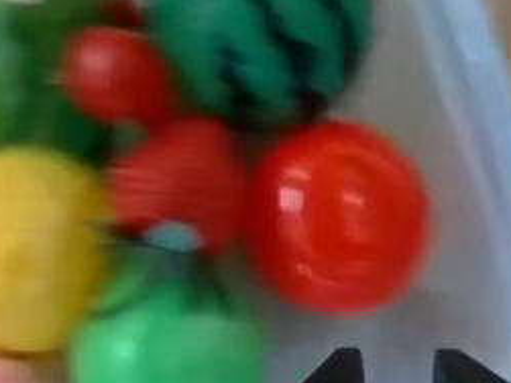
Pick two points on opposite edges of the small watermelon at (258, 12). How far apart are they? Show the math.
Actual size ≈ 5.6 cm
Opposite edges: (147, 12), (371, 12)
Apparent size = 371 - 147 = 224 px
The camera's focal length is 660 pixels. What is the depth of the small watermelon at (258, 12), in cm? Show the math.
Distance = focal length * actual size / apparent size = 660 * 5.6 / 224 = 16.5 cm
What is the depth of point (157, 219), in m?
0.159
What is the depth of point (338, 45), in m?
0.166
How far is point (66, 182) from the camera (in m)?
0.160
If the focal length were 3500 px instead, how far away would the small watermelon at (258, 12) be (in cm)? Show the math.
Distance = focal length * actual size / apparent size = 3500 * 5.6 / 224 = 87.5 cm
